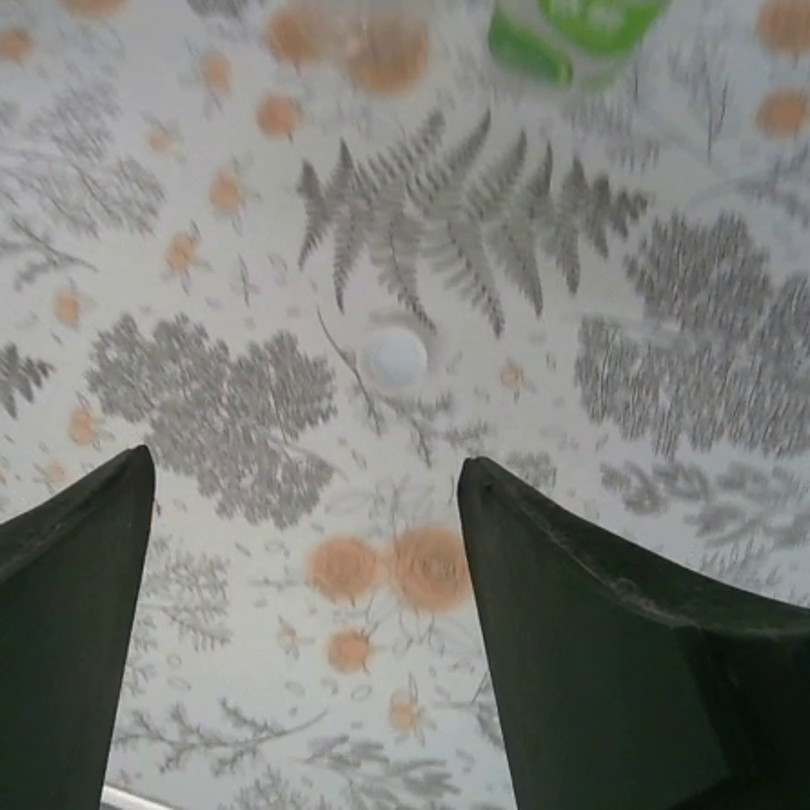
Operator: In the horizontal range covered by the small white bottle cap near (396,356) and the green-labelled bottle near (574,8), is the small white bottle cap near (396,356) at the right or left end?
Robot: Left
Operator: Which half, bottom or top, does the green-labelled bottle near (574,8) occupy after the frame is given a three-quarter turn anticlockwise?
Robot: Bottom
